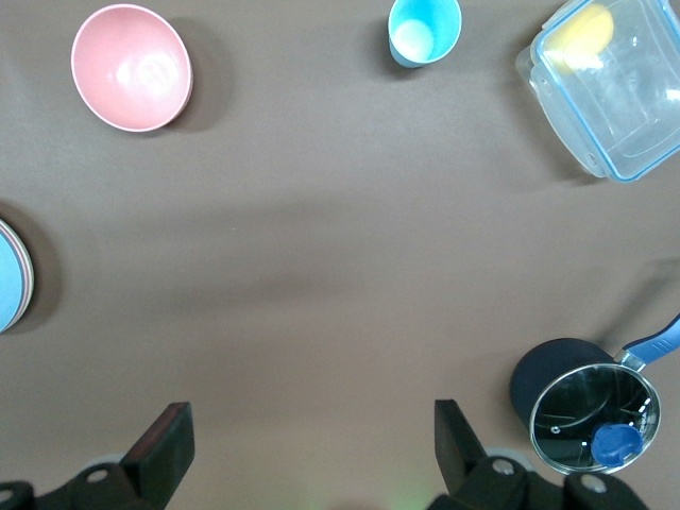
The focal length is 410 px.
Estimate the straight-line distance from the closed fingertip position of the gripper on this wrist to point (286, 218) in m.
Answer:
0.421

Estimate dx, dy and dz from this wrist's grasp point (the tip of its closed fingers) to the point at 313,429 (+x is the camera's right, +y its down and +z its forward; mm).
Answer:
(-34, 213, 481)

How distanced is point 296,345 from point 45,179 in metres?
0.415

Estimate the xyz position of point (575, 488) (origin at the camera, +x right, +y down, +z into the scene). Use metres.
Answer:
(0.054, 0.054, 0.094)

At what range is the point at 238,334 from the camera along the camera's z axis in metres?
0.605

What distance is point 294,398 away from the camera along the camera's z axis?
63.1cm

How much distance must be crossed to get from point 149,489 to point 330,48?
1.692 ft

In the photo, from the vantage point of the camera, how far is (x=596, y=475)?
96 mm

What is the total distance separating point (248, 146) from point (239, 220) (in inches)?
3.95

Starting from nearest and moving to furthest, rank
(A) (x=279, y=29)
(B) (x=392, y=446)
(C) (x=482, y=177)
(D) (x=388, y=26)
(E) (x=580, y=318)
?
1. (D) (x=388, y=26)
2. (A) (x=279, y=29)
3. (C) (x=482, y=177)
4. (E) (x=580, y=318)
5. (B) (x=392, y=446)

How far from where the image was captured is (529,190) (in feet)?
1.820

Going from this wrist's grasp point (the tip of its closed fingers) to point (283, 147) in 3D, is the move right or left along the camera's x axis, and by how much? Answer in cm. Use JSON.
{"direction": "left", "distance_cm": 6.8}

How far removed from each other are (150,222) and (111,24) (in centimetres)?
24.1

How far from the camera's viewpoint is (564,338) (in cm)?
60.6

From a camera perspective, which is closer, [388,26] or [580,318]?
[388,26]

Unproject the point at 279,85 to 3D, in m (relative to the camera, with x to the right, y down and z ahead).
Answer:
(-0.080, -0.219, 0.523)

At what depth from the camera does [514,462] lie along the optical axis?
0.342ft

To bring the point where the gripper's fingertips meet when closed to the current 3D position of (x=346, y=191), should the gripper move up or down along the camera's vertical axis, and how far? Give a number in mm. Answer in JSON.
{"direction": "up", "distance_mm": 147}

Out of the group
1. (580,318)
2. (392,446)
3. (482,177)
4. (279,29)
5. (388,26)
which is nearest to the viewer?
(388,26)

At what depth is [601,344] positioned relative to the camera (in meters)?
0.609

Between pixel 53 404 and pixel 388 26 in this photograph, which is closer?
pixel 388 26

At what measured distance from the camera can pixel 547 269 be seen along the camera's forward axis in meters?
0.581

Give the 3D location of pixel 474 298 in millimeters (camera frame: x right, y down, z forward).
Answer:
(190, 60, 592)

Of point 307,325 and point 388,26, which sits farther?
point 307,325

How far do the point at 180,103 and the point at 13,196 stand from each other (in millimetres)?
281

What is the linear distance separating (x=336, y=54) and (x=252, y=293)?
0.339 m

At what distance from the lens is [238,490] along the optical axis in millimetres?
674
